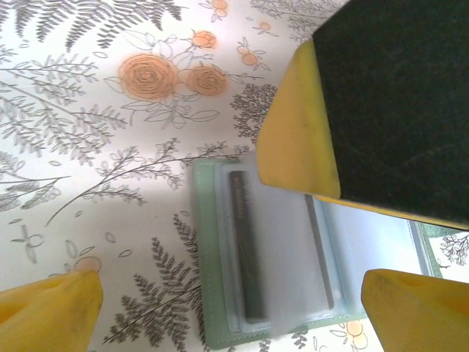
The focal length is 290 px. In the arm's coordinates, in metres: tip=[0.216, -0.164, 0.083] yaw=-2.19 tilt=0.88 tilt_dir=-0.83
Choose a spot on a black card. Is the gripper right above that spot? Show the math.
Black card: at (245, 249)
Where the gripper would land: (211, 288)
Offset right in the image ≈ 0.019 m
Offset up in the image ≈ 0.021 m
Image right, in the arm's axes = (cos(yaw), sin(yaw)) = (cos(-2.19), sin(-2.19)) = (-0.580, -0.814)
Image up, in the arm's axes = (-sin(yaw), cos(yaw)) = (0.814, -0.580)
Move = offset right × image right + offset up × image up = 0.019 × (-0.580, -0.814) + 0.021 × (0.814, -0.580) = (0.006, -0.028) m
Goal = tip + move = (0.216, -0.164) + (0.006, -0.028) = (0.222, -0.192) m
Length of the move = √(0.006² + (-0.028)²) = 0.029 m
Lined up (within 0.02 m)? 0.029 ≥ 0.02, so no
